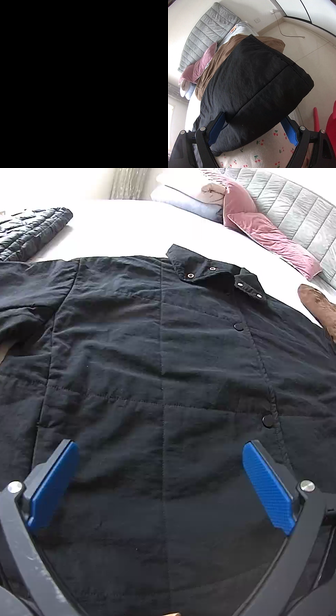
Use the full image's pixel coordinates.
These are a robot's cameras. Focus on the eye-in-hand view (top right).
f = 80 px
[request] Which is at less depth: point (x=233, y=94) or the brown garment at (x=226, y=51)?
[reply] point (x=233, y=94)
[request] What's the distance to point (x=187, y=66) from the camera position?
[reply] 1336 mm
[request] Let me know the depth of point (x=224, y=150).
[reply] 104 mm
[request] Which of these is closer to the viewer: point (x=300, y=57) or point (x=316, y=66)?
[reply] point (x=316, y=66)
[request] What's the range from the camera to point (x=220, y=37)?
[reply] 1131 mm
[request] Report the depth value at point (x=312, y=58).
[reply] 527 mm
